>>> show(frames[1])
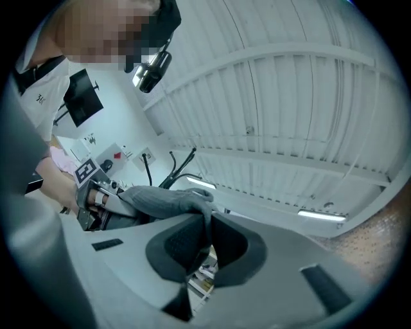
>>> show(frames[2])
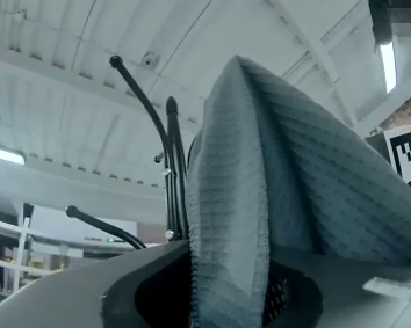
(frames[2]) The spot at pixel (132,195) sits 9.2 feet from the camera.
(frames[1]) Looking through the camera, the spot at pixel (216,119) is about 5.4 feet away.
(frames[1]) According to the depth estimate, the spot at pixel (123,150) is 6.1 feet from the camera.
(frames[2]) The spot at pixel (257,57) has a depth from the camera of 4.7 feet.
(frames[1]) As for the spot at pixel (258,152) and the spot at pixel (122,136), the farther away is the spot at pixel (122,136).
